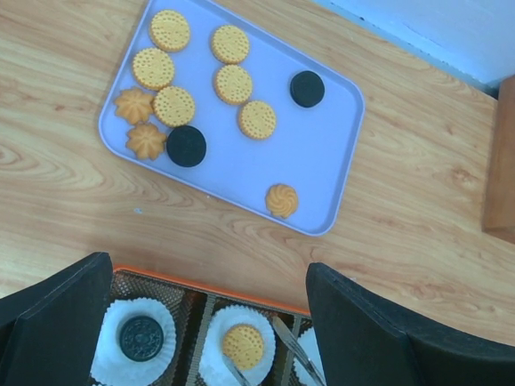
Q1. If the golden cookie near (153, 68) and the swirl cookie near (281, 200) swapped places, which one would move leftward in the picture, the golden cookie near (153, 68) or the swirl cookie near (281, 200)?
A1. the swirl cookie

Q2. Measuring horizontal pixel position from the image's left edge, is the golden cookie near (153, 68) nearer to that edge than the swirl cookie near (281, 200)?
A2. yes

